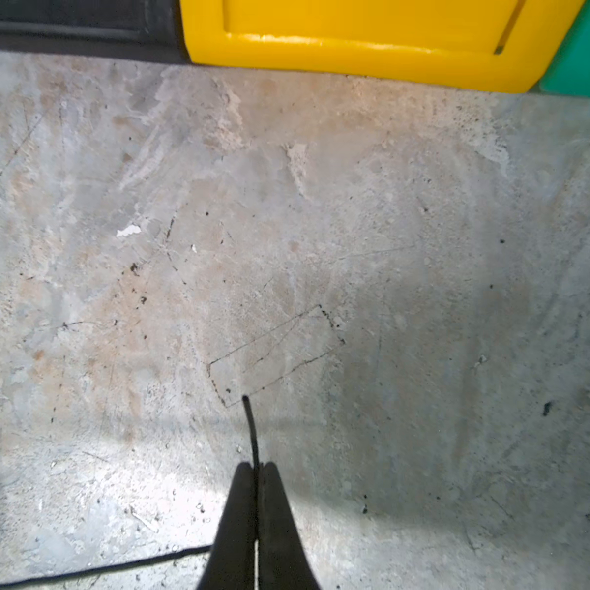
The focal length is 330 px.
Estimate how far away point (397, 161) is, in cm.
13.9
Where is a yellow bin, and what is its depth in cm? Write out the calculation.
Pixel: (469, 44)
Opposite edges: (186, 46), (558, 46)
Size in pixels = 558 − 186 = 372 px
Actual size ≈ 11.8 cm
Distance = focal length × actual size / size in pixels = 330 × 11.8 / 372 = 10.5 cm
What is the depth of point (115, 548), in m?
0.14
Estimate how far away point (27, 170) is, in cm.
16.0
